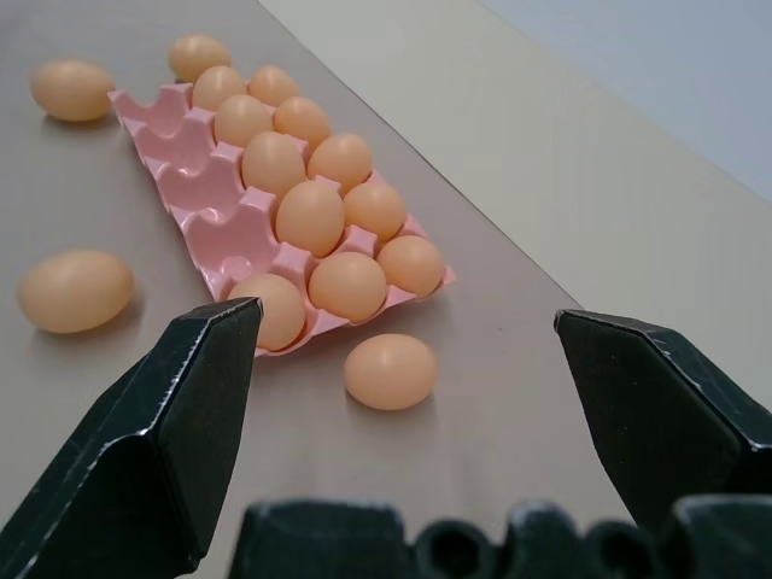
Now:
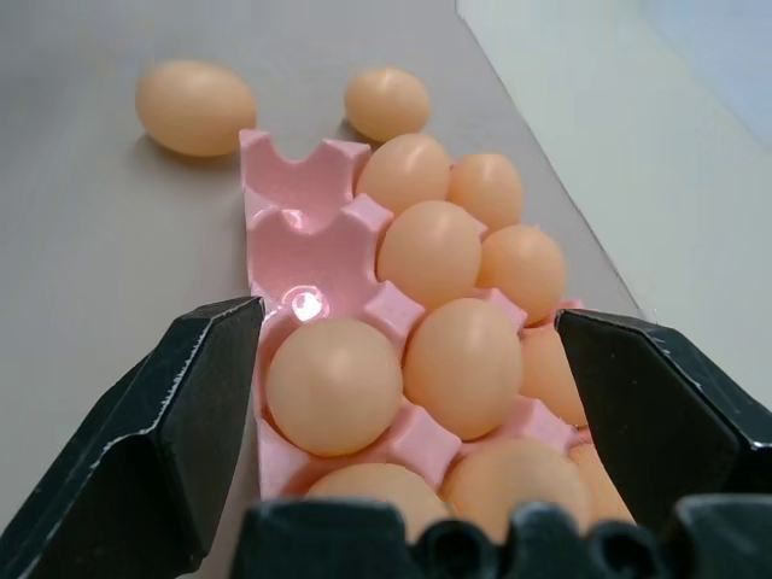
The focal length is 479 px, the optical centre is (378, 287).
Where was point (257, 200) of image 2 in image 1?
[131, 123]
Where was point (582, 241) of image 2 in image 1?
[360, 113]
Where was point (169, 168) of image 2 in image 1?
[70, 132]
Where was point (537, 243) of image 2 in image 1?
[303, 105]
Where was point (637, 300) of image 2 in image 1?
[402, 136]
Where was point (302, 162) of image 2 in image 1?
[153, 104]
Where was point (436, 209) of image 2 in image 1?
[236, 101]
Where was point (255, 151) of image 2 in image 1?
[121, 102]
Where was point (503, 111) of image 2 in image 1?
[292, 47]
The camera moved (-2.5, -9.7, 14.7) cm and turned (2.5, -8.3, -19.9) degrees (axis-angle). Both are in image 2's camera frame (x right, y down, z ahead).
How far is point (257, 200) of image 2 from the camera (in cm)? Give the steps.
Match in image 1: (131, 123)
Lens distortion: small
With the camera's turn undone = (131, 123) rotated by (-2.5, 8.3, 19.9) degrees = (276, 96)
Disparity in y = 96 − 200 = -104 px
Pixels from centre = 96 − 287 = -191 px
Depth = (focal length × move down − pixels from centre × move ahead) ÷ disparity = (479 × (-9.7) − (-191) × 14.7) ÷ (-104) = (-4646.3 − (-2807.7)) ÷ (-104) = -1838.6 ÷ (-104) = 17.7 cm
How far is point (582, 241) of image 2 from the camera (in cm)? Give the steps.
Match in image 1: (360, 113)
Lens distortion: small
With the camera's turn undone = (360, 113) rotated by (-2.5, 8.3, 19.9) degrees = (485, 150)
Disparity in x = 485 − 582 = -97 px
Pixels from centre = 485 − 378 = 107 px
Depth = (focal length × move right − pixels from centre × move ahead) ÷ disparity = (479 × (-2.5) − 107 × 14.7) ÷ (-97) = (-1197.5 − 1572.9) ÷ (-97) = -2770.4 ÷ (-97) = 28.6 cm
